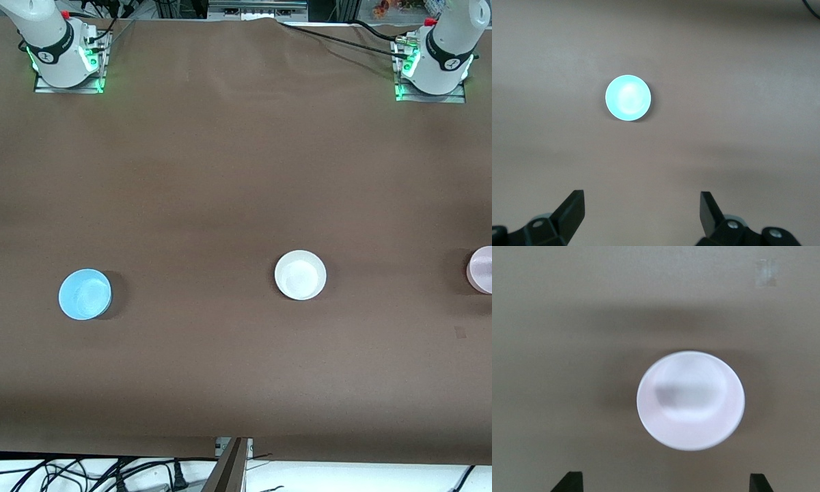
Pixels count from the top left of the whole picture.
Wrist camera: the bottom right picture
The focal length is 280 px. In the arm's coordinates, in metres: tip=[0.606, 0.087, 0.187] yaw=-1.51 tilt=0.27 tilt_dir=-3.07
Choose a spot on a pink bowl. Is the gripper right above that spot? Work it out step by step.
Pink bowl: at (691, 400)
Where the gripper would land: (675, 367)
Error right in the picture ≈ 0.018 m
Error up in the picture ≈ -0.047 m
Picture right, in the arm's axes = (cos(yaw), sin(yaw)) = (cos(-1.51), sin(-1.51)) = (0.061, -0.998)
Picture up, in the arm's axes = (-sin(yaw), cos(yaw)) = (0.998, 0.061)
Move = error right · picture right + error up · picture up = 0.018 · (0.061, -0.998) + (-0.047) · (0.998, 0.061) = (-0.046, -0.021) m
Goal = tip + move = (0.606, 0.087) + (-0.046, -0.021) = (0.560, 0.066) m
Distance to move = √((-0.046)² + (-0.021)²) = 0.051 m
Lined up (within 0.02 m)? 0.051 ≥ 0.02, so no
